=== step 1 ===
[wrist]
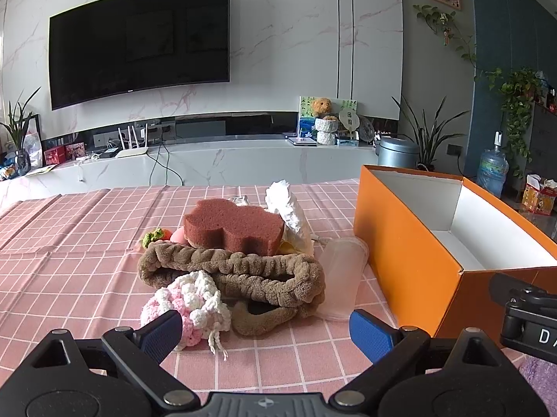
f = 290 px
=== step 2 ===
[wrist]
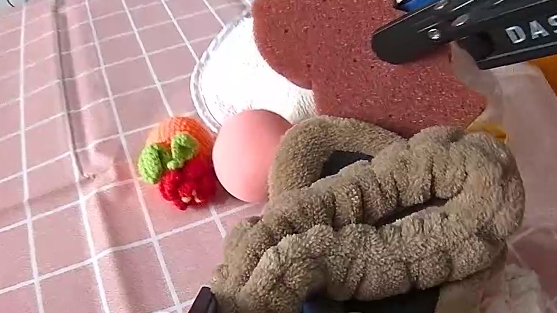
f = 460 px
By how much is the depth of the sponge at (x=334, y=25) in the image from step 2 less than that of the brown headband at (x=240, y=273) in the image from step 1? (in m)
0.115 metres
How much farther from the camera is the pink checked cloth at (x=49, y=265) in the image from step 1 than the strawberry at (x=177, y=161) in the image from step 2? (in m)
0.156 metres
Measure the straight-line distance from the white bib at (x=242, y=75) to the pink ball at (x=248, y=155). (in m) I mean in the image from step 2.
0.080 metres
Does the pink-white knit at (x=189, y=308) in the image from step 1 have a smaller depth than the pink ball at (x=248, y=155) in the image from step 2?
no
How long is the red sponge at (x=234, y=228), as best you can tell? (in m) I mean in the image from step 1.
0.123 metres
